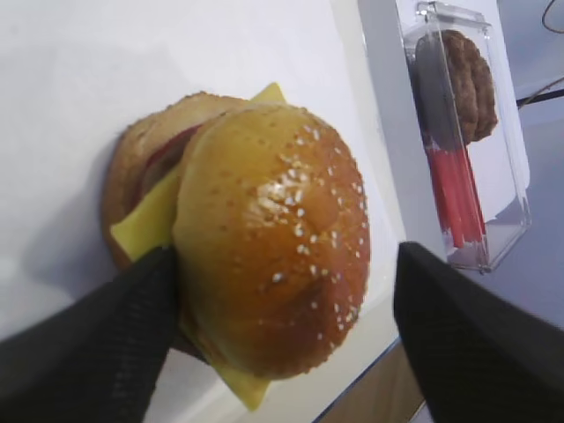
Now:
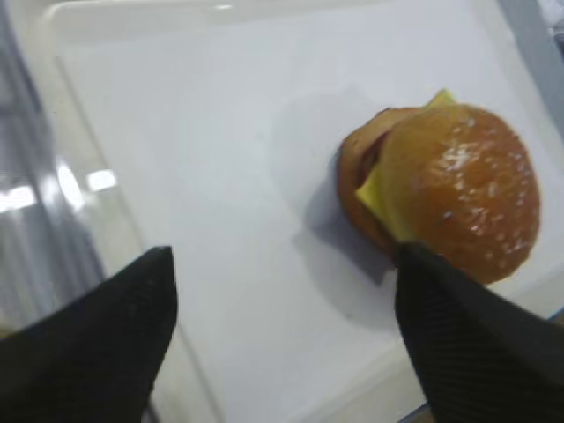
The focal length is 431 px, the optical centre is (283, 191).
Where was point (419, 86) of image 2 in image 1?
[253, 73]
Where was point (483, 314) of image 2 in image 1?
on the gripper
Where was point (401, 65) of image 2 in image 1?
[233, 38]
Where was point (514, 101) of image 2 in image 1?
[356, 115]
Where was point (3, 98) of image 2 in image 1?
out of view
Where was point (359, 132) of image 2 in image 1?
[151, 121]
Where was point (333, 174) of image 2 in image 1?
[101, 181]
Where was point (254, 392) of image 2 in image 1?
out of view
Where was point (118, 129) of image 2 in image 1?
out of view
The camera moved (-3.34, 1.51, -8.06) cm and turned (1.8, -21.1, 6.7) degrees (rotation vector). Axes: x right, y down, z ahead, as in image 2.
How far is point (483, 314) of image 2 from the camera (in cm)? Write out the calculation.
Same point in image 1: it moves with the camera, so can't triangulate
Estimated depth ≈ 8.1 cm
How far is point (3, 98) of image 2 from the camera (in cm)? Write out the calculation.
Same point in image 1: out of view, so can't triangulate
Estimated depth ≈ 18.7 cm
